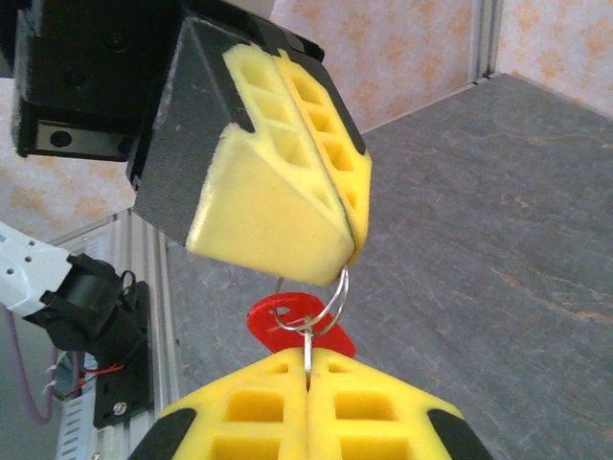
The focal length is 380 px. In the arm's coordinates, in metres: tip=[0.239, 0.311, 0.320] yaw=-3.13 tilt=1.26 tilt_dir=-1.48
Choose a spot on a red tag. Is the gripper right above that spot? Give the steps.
Red tag: at (297, 306)
Spot straight below the gripper: below the picture
Error right in the picture ≈ -0.004 m
Error up in the picture ≈ 0.017 m
Picture right, in the arm's axes = (cos(yaw), sin(yaw)) = (cos(-3.13), sin(-3.13)) = (-1.000, -0.012)
Picture up, in the arm's axes = (-sin(yaw), cos(yaw)) = (0.012, -1.000)
Move = error right * picture right + error up * picture up = -0.004 * (-1.000, -0.012) + 0.017 * (0.012, -1.000) = (0.004, -0.017) m
Goal = tip + move = (0.239, 0.311) + (0.004, -0.017) = (0.243, 0.294) m
Distance to move = sqrt(0.004^2 + (-0.017)^2) = 0.017 m
Lined up (within 0.02 m)? 0.017 < 0.02, so yes
